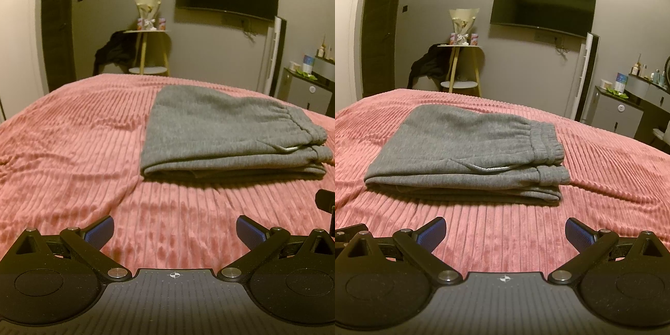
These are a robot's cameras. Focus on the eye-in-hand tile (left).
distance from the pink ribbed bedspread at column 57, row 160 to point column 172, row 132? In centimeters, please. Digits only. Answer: 21.6
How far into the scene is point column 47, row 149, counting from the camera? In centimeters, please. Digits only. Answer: 34.2
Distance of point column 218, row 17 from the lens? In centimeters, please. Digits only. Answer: 144.3
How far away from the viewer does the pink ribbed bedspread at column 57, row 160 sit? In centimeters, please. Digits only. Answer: 31.5
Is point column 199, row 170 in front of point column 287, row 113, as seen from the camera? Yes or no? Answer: Yes.
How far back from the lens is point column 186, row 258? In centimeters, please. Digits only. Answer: 19.0
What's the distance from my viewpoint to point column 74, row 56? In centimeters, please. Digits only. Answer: 211.8
